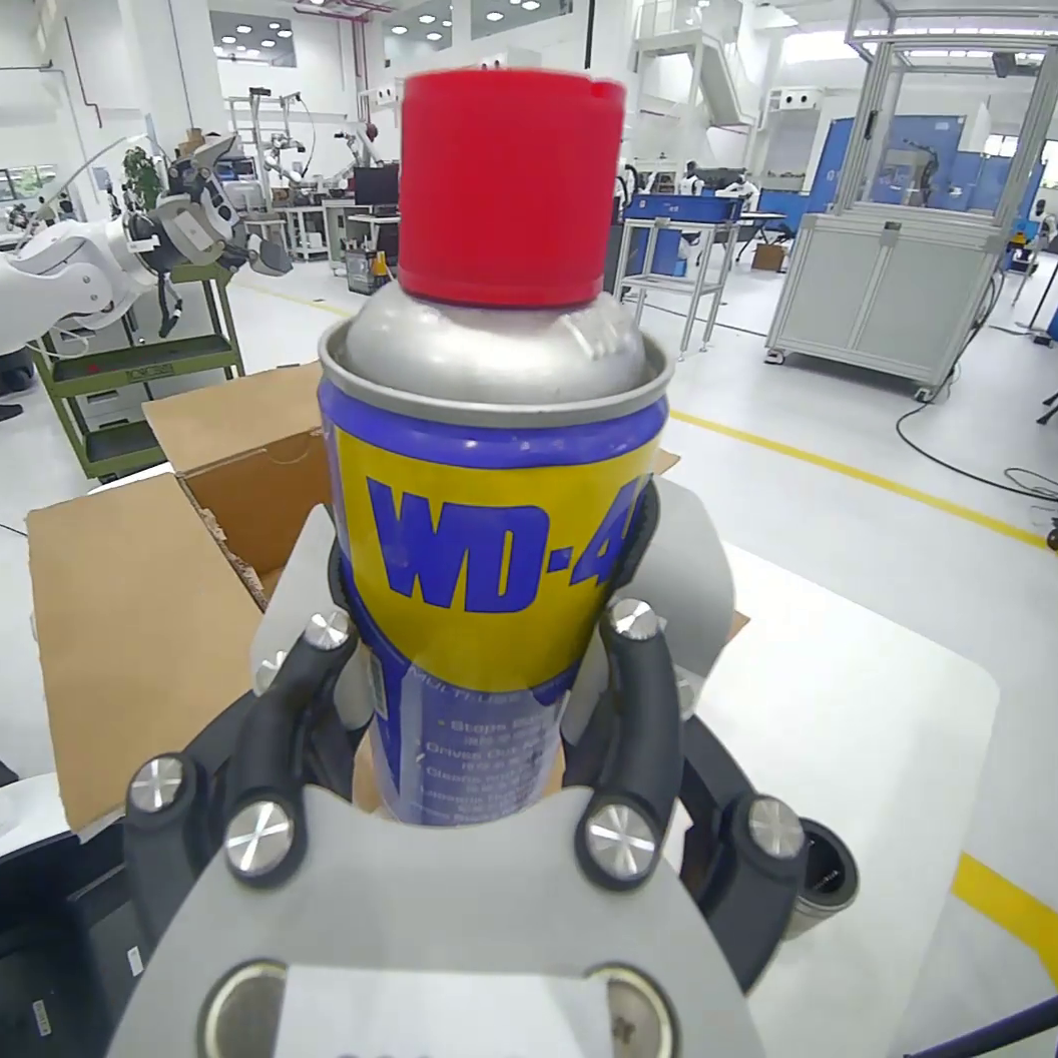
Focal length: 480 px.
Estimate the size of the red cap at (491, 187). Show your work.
Physical size ≈ 3.1 cm
Opposite edges: (400, 184), (612, 192)
Size in pixels = sqrt((612 - 400)^2 + (192 - 184)^2) = 212 px
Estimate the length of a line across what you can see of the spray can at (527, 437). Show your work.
Physical size ≈ 5.8 cm
Opposite edges: (330, 464), (666, 419)
Size in pixels = sqrt((666 - 330)^2 + (464 - 419)^2) = 339 px
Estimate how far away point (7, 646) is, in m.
1.187
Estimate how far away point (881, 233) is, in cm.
244.5
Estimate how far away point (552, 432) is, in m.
0.068
